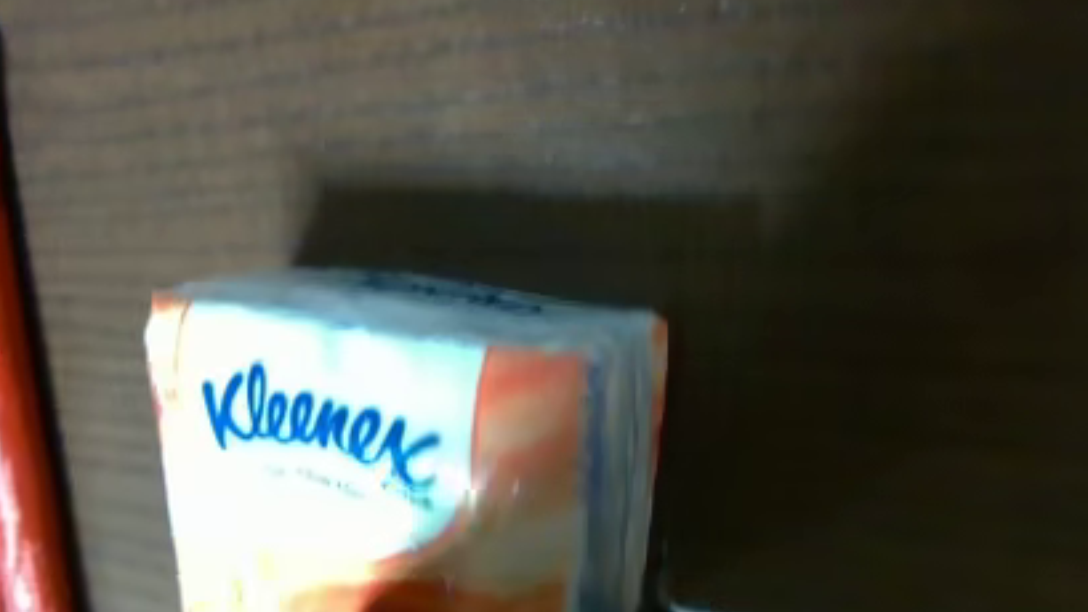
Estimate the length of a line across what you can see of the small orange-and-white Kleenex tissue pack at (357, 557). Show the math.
Real size ≈ 5.1 cm
Edge pixels: (174, 539), (637, 585)
Size in the image = √((637 − 174)² + (585 − 539)²) = 465 px
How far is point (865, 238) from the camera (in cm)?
8.6
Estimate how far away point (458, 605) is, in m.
0.08
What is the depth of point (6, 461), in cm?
13.5
